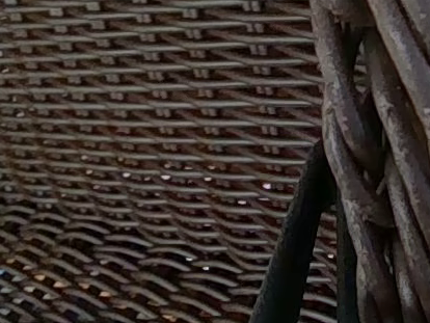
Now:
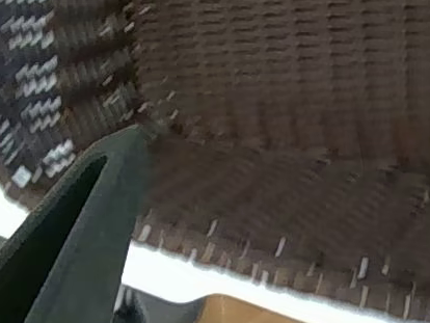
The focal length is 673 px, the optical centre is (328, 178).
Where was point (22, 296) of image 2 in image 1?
on the gripper
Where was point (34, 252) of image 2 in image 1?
on the gripper
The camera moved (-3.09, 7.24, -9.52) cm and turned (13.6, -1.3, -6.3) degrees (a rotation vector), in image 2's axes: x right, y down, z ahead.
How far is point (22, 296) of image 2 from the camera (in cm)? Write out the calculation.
Match in image 1: it moves with the camera, so can't triangulate
Depth ≈ 9.3 cm
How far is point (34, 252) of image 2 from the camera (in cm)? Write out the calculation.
Match in image 1: it moves with the camera, so can't triangulate
Depth ≈ 9.5 cm
